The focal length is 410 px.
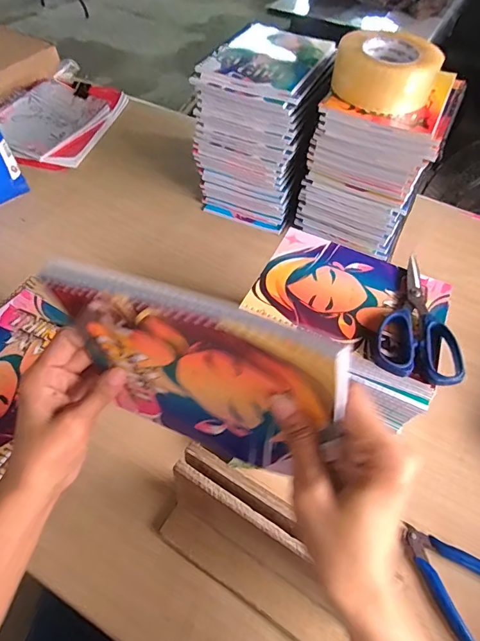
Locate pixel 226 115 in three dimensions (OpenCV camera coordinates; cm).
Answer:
(-2.1, -30.5, 61.4)

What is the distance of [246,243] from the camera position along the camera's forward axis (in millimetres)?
730

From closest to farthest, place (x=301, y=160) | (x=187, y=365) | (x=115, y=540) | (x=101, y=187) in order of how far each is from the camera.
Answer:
(x=187, y=365)
(x=115, y=540)
(x=301, y=160)
(x=101, y=187)

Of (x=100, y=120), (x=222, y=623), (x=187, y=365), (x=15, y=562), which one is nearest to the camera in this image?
(x=187, y=365)

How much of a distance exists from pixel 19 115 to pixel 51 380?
801mm

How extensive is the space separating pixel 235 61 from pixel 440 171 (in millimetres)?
722

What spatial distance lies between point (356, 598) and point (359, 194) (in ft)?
1.800

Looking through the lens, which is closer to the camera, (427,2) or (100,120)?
(100,120)

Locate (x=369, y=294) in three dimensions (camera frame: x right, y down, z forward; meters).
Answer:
(0.140, -0.028, 0.447)

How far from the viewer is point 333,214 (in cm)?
67.6

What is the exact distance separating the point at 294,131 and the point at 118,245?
1.086ft

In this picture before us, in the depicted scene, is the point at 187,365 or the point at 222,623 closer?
the point at 187,365

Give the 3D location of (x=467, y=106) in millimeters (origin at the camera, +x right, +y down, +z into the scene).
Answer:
(1296, -1216, 2349)

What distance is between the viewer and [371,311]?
1.417 feet

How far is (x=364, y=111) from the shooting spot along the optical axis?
0.536 metres

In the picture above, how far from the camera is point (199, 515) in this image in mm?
419

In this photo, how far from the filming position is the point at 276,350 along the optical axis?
0.638 feet

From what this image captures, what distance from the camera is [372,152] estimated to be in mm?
564

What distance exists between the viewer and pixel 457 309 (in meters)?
0.657

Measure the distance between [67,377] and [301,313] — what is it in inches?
9.01

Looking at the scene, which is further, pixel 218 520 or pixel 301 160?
pixel 301 160

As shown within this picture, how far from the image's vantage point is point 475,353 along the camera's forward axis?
608 mm
